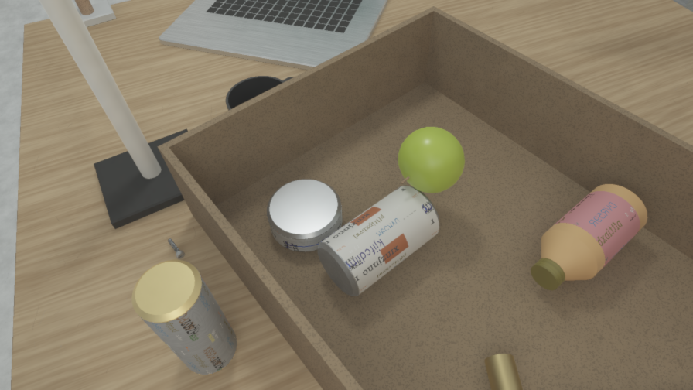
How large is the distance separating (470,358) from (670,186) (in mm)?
275

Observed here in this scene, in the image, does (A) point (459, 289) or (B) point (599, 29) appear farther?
(B) point (599, 29)

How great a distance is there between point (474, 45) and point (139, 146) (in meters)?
0.431

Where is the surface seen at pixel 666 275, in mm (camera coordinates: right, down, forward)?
(341, 85, 485)

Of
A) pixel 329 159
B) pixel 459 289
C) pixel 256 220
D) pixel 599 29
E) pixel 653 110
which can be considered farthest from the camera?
pixel 599 29

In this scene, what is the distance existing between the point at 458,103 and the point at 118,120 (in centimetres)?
44.6

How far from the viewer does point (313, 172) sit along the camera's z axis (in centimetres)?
59.1

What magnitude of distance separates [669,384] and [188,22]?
0.844m

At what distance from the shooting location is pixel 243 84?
1.924 feet

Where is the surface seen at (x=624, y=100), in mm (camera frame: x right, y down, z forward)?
(404, -138, 662)

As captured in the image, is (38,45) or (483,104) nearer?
(483,104)

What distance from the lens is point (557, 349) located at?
1.445 ft

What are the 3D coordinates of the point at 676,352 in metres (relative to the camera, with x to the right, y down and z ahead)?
(0.315, 0.150, 0.435)

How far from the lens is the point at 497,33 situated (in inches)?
30.53

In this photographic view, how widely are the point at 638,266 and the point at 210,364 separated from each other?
45.4 cm

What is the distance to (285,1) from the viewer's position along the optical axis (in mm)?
837

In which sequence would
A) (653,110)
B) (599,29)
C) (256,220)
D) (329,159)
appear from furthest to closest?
(599,29)
(653,110)
(329,159)
(256,220)

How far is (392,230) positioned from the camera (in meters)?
0.457

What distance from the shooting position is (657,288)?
47.6 cm

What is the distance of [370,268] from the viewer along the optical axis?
44.5 cm

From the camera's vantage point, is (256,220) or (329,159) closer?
(256,220)

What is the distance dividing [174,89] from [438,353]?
55.0 cm

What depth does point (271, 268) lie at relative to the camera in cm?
50.6
